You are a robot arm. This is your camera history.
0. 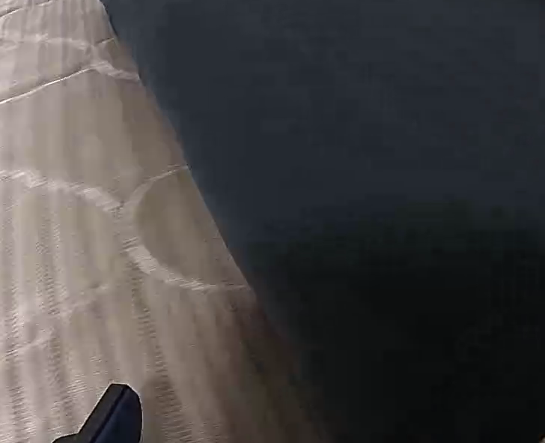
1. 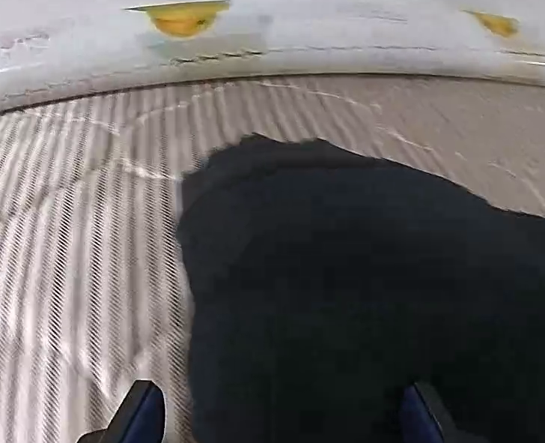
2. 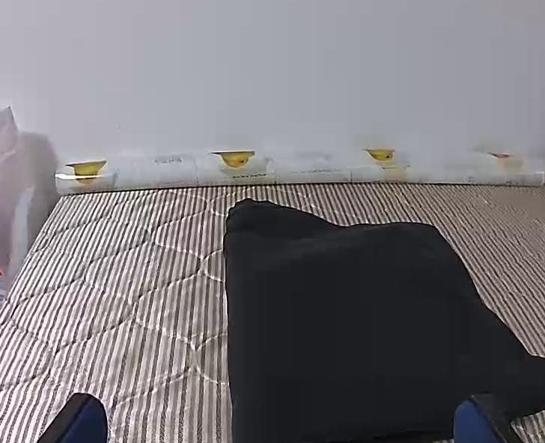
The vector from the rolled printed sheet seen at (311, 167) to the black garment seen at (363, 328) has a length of 39.9 centimeters.
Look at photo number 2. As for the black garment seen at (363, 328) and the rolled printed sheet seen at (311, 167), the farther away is the rolled printed sheet.
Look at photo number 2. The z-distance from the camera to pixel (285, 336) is 36.6 centimeters.
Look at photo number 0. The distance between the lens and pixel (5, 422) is 10.9 centimeters.
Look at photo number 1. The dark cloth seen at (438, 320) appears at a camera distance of 13.4 centimeters.
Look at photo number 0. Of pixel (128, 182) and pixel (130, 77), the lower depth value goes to pixel (128, 182).
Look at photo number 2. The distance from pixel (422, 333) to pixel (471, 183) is 47.1 centimeters.
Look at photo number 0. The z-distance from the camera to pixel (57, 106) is 21.8 centimeters.
